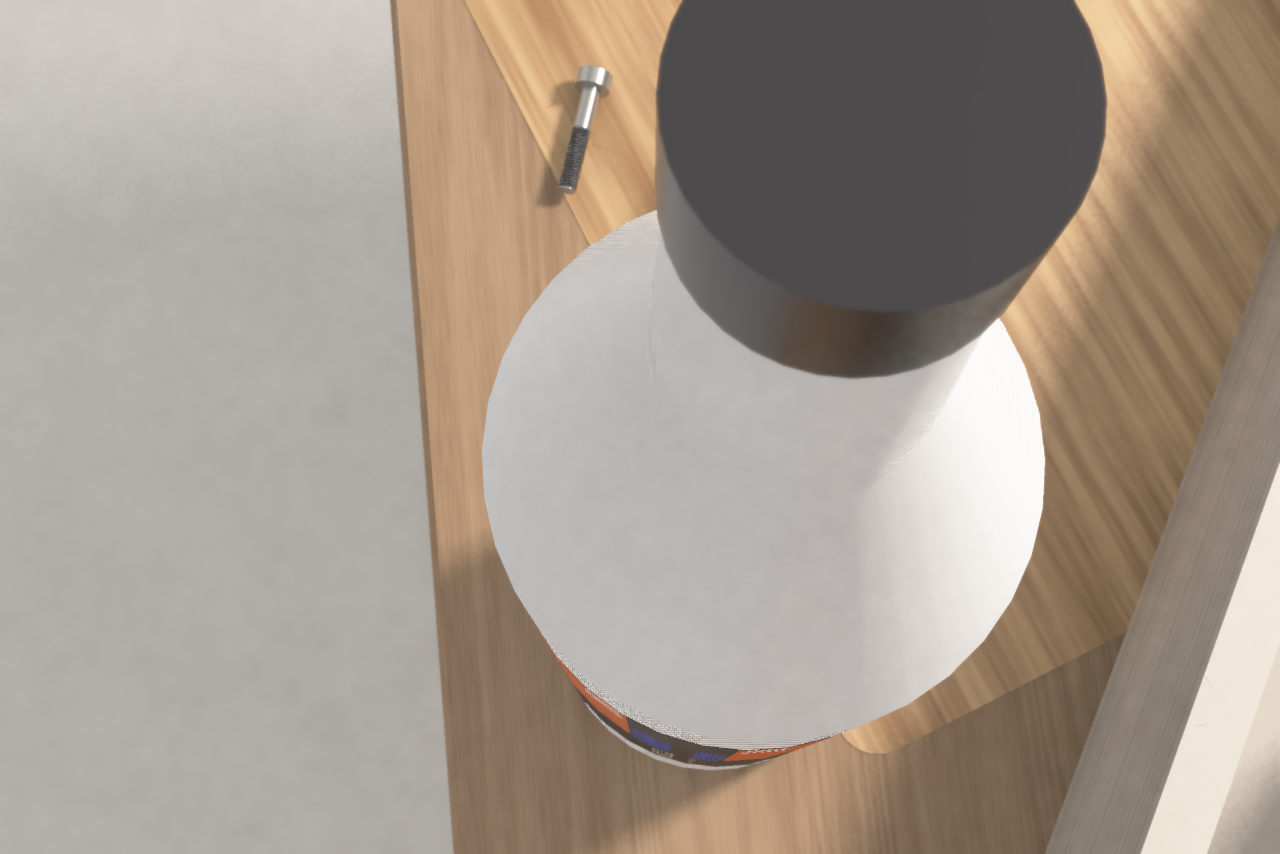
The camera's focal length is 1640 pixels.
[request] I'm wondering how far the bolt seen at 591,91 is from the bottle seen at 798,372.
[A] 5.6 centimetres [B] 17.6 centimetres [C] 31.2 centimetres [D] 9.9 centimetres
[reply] C
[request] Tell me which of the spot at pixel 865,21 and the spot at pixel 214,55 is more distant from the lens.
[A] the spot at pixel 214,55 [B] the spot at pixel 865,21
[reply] A
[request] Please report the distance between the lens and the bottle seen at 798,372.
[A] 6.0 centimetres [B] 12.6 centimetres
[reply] B
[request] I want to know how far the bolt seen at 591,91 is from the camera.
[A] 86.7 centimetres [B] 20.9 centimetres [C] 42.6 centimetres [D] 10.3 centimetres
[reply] C
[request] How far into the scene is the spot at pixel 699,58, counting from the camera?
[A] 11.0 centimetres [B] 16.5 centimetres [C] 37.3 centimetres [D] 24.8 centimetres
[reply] A
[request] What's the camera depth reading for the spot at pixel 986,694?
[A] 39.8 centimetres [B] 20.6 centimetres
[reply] A
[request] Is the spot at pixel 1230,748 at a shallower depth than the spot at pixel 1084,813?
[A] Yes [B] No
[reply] A
